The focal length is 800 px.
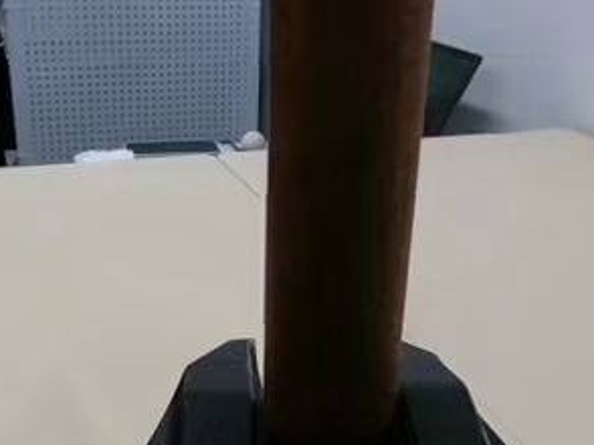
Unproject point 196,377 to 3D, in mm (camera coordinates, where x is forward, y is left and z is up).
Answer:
(79, 10, -16)

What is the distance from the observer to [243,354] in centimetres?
8.5

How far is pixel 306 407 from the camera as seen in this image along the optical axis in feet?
0.228

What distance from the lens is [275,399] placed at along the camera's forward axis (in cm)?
7.1

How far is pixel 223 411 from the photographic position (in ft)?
0.239

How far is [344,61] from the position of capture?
6.3cm

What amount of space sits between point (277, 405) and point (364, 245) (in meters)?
0.017

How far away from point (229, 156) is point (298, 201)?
59.4 centimetres

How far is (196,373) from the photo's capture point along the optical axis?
0.263 feet

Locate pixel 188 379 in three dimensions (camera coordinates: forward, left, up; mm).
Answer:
(79, 11, -16)

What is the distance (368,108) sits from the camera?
6.4 cm

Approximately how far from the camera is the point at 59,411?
315 millimetres

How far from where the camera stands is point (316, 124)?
0.064 meters

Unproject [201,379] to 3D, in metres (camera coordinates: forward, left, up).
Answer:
(0.078, 0.010, -0.016)
